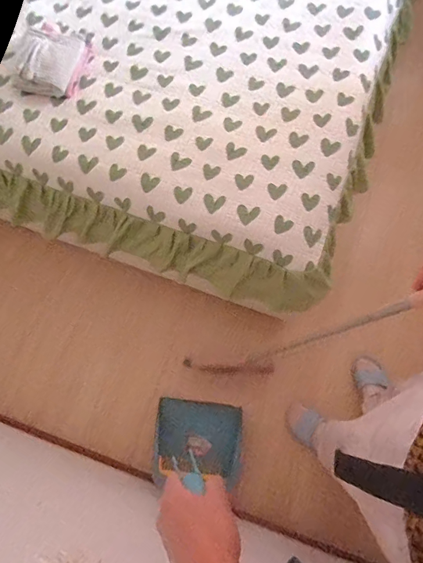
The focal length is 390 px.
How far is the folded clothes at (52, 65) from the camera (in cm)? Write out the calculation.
Edges: (51, 24), (26, 93)
Real span: about 19.4 cm
Span in the image = sqrt((51 - 26)^2 + (93 - 24)^2) = 73 px
Distance = focal length * real span / span in the image = 390 * 19.4 / 73 = 103.6 cm
